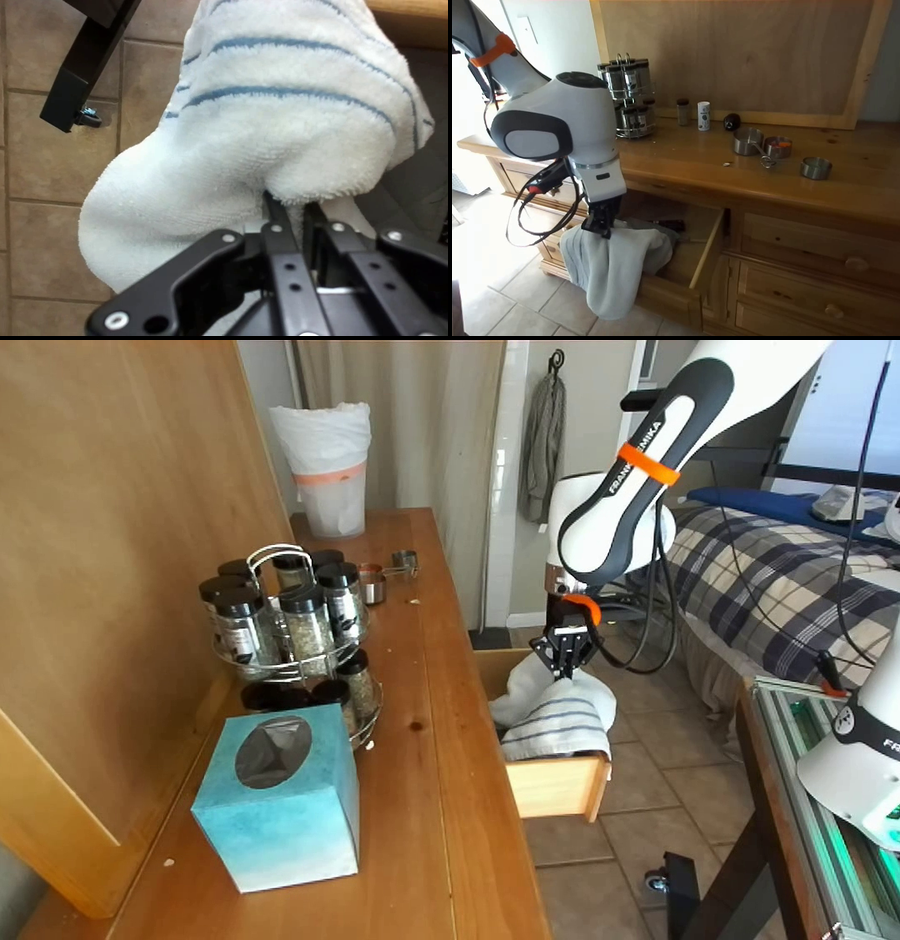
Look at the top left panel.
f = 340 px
Is the spot at x=179, y=239 further back in the scene than the spot at x=311, y=305? Yes or no?
Yes
Is the grey cloth @ x=442, y=145 further back in the scene than the towel @ x=264, y=136? Yes or no?
Yes
Is the spot at x=440, y=41 further back in the scene than the spot at x=289, y=92? Yes or no?
Yes
How far away does the spot at x=235, y=219 sit from the point where this was shot? Measure in millimeters. Reply in plain English.
Roughly 155 mm from the viewpoint.
i need the depth for the spot at x=287, y=158
Measure in millimeters. Reply in plain English.
Around 146 mm.
I want to know how far the spot at x=257, y=64 is from the camera. Measure in millimeters. Reply in plain English.
I'd estimate 151 mm.
